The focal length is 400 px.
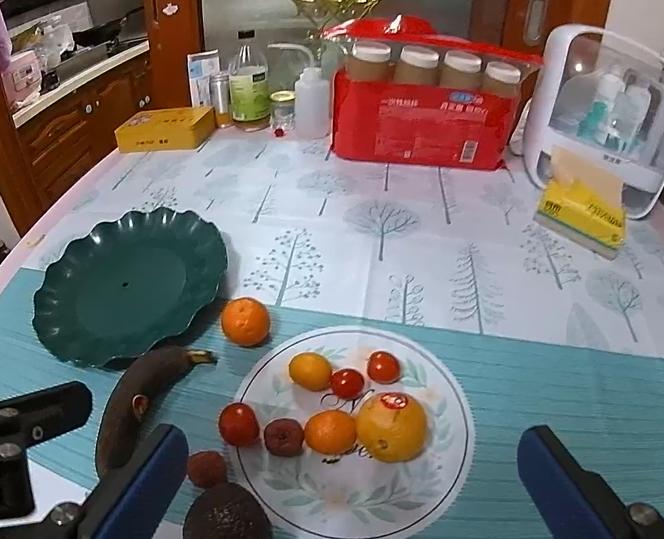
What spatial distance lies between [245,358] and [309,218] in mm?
221

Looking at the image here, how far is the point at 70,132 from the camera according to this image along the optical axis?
1302mm

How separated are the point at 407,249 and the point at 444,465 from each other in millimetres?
260

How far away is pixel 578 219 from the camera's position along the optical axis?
477 millimetres

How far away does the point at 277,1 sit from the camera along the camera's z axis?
659 millimetres

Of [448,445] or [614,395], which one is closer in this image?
[448,445]

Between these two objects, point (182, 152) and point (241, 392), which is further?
point (182, 152)

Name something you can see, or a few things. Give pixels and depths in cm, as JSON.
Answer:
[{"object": "avocado", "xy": [228, 529], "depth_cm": 19.7}, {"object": "white plate", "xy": [450, 451], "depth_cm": 28.6}]

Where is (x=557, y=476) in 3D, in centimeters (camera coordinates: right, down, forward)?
(5.7, 5.1, 8.0)

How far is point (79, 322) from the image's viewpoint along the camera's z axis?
1.220 feet

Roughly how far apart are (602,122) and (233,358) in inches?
25.53

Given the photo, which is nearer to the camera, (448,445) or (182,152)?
(448,445)

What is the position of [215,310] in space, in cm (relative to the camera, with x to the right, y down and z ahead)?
(-11.8, 4.0, 39.3)

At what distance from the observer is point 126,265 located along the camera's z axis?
0.436m

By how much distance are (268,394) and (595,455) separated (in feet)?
0.986

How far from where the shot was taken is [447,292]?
1.367ft

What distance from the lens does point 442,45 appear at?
49.7 cm

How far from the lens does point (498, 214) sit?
1.748 feet
